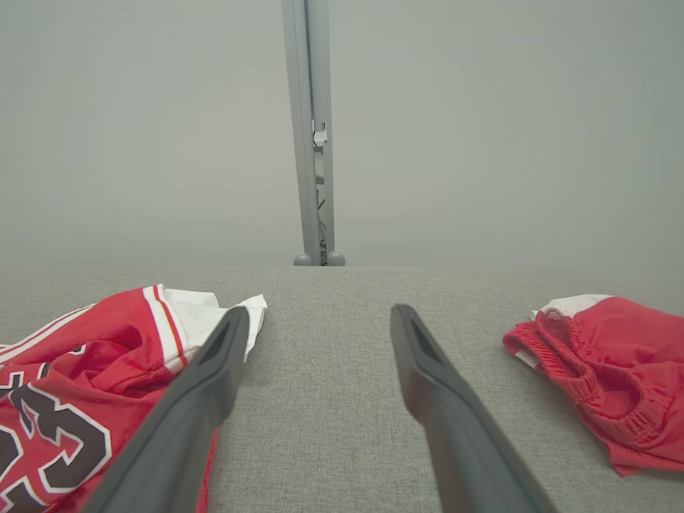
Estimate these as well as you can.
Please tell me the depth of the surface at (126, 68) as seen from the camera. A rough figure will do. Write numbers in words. Six hundred fourteen millimetres
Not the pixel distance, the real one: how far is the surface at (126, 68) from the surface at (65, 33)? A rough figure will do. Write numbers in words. One hundred fifteen millimetres
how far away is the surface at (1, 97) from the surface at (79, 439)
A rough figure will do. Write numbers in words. Seven hundred ninety-six millimetres
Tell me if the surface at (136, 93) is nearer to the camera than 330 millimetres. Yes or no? No
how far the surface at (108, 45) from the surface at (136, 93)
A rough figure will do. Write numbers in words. Eighty-three millimetres
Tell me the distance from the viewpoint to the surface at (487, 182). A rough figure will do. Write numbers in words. Six hundred ninety-eight millimetres
